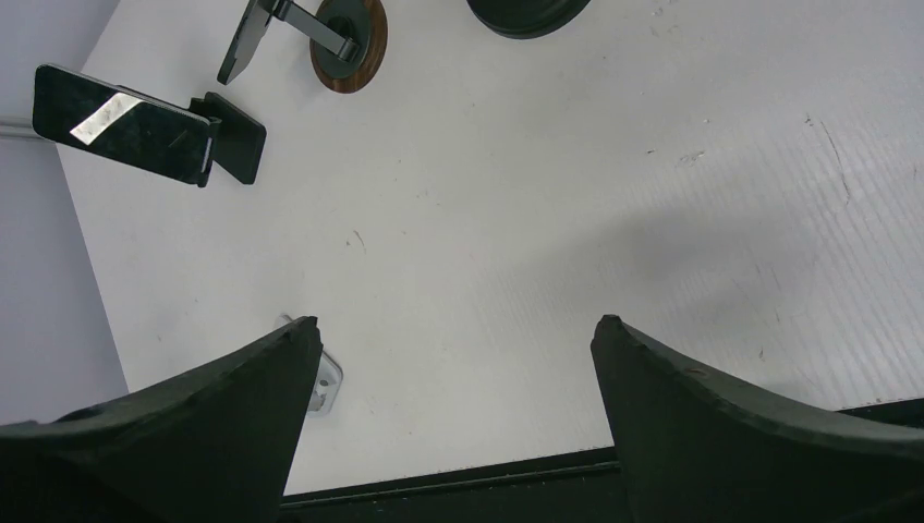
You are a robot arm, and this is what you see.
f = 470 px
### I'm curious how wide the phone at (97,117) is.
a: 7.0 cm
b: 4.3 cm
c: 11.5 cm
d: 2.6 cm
a

